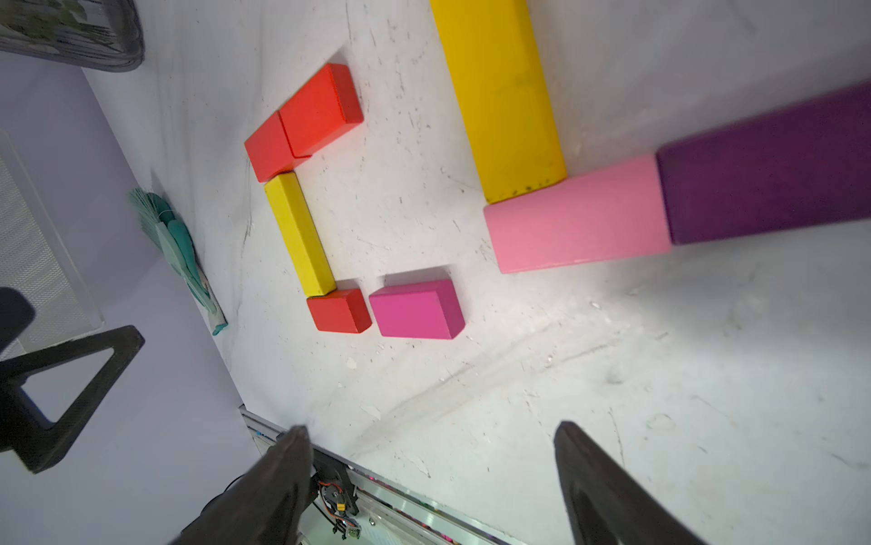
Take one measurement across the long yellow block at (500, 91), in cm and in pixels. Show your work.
Real size ~ 3.2 cm
Edge pixels: (458, 102), (544, 80)
Size in the image = sqrt((544 - 458)**2 + (102 - 80)**2) = 89 px
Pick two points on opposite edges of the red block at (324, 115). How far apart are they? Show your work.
Real size ~ 3.3 cm
Edge pixels: (304, 85), (338, 136)
Size in the image = sqrt((338 - 304)**2 + (136 - 85)**2) = 61 px
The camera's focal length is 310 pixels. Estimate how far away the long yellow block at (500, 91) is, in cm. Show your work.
Distance = focal length * real size / size in the image = 310 * 3.2 / 89 = 11.1 cm
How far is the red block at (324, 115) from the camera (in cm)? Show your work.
Distance = focal length * real size / size in the image = 310 * 3.3 / 61 = 16.8 cm
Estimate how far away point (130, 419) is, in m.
0.55
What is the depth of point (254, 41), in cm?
21.2
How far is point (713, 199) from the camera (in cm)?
8.6
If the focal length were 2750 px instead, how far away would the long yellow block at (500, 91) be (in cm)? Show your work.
Distance = focal length * real size / size in the image = 2750 * 3.2 / 89 = 98.9 cm
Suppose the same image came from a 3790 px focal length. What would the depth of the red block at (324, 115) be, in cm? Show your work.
Distance = focal length * real size / size in the image = 3790 * 3.3 / 61 = 205.0 cm
